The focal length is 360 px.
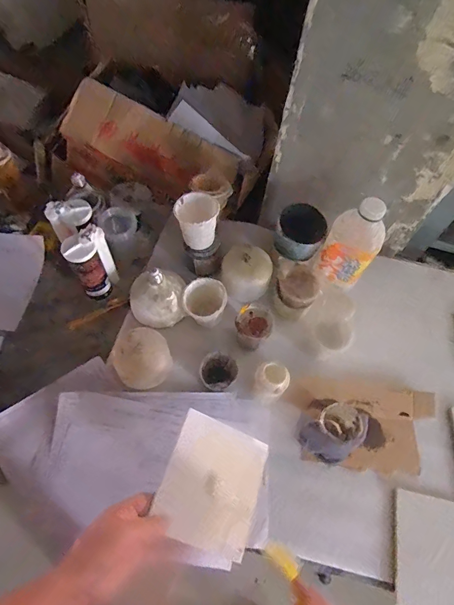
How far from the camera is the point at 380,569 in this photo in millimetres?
529

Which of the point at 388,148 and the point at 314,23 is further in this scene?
the point at 388,148

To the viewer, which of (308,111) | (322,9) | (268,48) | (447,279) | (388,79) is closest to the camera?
(322,9)

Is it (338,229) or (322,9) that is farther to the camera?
(338,229)

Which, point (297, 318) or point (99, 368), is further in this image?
point (297, 318)

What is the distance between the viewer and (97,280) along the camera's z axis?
2.164ft

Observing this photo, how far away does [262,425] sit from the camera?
62.1 centimetres

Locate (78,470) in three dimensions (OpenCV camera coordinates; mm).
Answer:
(-235, 266, 571)

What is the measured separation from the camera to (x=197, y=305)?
0.66 metres

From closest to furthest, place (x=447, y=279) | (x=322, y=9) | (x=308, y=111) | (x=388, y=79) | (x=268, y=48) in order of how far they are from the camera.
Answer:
(x=322, y=9) → (x=388, y=79) → (x=308, y=111) → (x=447, y=279) → (x=268, y=48)

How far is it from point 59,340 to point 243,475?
0.42m

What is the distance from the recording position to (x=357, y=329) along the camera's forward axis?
0.81m

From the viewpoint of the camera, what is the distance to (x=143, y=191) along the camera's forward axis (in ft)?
2.60

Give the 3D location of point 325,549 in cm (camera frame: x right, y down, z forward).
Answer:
(14.7, 36.8, 53.8)

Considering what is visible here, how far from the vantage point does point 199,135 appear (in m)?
0.84

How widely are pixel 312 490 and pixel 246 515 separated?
14.4cm

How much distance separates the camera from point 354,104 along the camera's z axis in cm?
59.5

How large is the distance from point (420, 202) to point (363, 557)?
2.032ft

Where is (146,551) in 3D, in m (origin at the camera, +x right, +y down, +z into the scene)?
(-0.091, 0.280, 0.407)

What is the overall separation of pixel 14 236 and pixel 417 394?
837 mm

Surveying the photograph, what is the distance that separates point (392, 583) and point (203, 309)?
510 millimetres

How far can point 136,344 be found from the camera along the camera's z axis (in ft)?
1.94

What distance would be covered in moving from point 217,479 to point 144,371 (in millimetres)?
212
